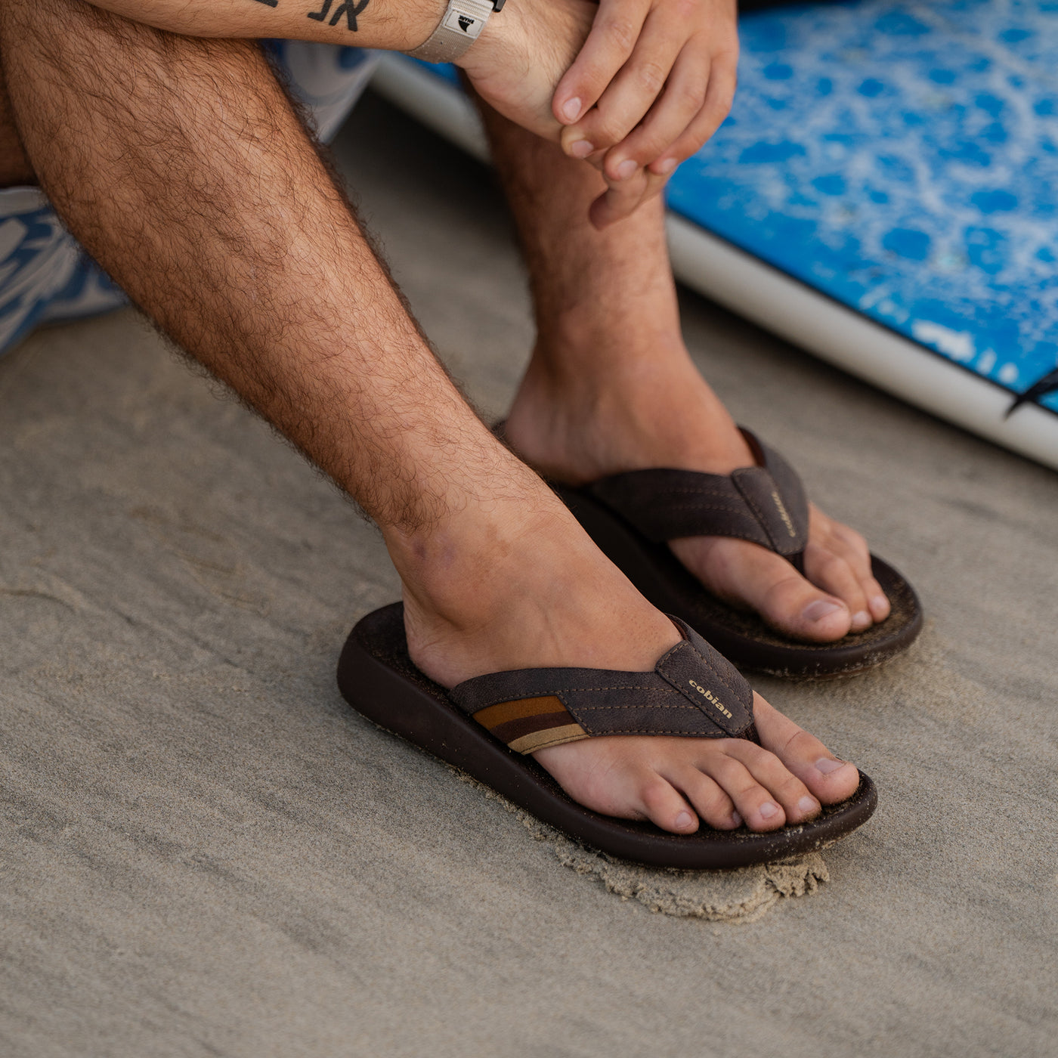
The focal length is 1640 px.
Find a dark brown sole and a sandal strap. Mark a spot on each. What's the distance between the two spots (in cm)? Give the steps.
Dark brown sole: pixel (532, 785), depth ≈ 80.5 cm
Sandal strap: pixel (615, 700), depth ≈ 79.5 cm
Offset in the image plane ≈ 5.9 cm
Depth offset = 80.5 - 79.5 = 1.0 cm
Straight-line distance = √(offset in the image plane² + depth offset²) = √(5.9² + 1.0²) = 6.0 cm
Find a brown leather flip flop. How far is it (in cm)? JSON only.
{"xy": [579, 713], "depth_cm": 79.4}
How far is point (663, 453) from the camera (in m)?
0.95
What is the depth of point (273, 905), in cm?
76.0
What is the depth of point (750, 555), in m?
0.92
